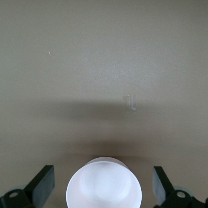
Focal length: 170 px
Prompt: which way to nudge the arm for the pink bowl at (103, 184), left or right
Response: Left

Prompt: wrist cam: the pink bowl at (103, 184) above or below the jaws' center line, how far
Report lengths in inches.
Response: 3.7 inches down

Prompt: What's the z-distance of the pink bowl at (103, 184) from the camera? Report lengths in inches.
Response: 12.1 inches

